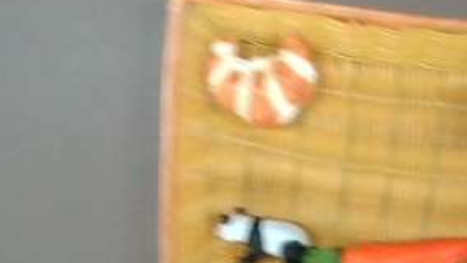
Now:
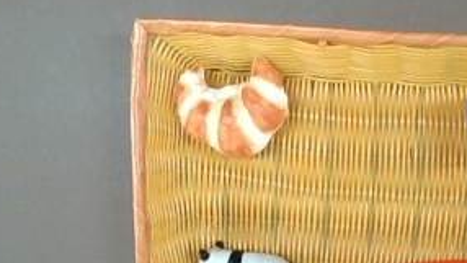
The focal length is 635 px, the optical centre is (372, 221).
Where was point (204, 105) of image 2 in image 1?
[236, 75]
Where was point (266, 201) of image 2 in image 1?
[289, 171]
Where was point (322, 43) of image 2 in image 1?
[352, 22]
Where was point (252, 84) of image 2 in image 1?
[283, 57]
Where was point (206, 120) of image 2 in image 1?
[236, 89]
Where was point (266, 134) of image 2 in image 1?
[294, 107]
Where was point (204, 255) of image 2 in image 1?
[226, 220]
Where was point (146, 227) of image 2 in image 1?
[173, 189]
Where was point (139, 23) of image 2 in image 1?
out of view
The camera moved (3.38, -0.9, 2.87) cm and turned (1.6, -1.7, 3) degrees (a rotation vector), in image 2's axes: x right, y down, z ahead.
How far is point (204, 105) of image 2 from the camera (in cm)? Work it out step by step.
Same point in image 1: (236, 75)
Lens distortion: small
With the camera's turn undone = (236, 75) rotated by (-1.6, 1.7, -3) degrees = (249, 101)
Shift in x = 249 - 204 = 45 px
Pixels from centre = 249 - 372 = -123 px
Depth = (focal length · move right - pixels from centre · move ahead) / shift = (635 · 3.38 - (-123) · 2.87) / 45 = (2146.3 - (-353.01)) / 45 = 2499.31 / 45 = 55.5 cm
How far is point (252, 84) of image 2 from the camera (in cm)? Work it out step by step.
Same point in image 1: (283, 57)
Lens distortion: small
With the camera's turn undone = (283, 57) rotated by (-1.6, 1.7, -3) degrees = (295, 81)
Shift in x = 295 - 252 = 43 px
Pixels from centre = 295 - 372 = -77 px
Depth = (focal length · move right - pixels from centre · move ahead) / shift = (635 · 3.38 - (-77) · 2.87) / 43 = (2146.3 - (-220.99)) / 43 = 2367.29 / 43 = 55.1 cm
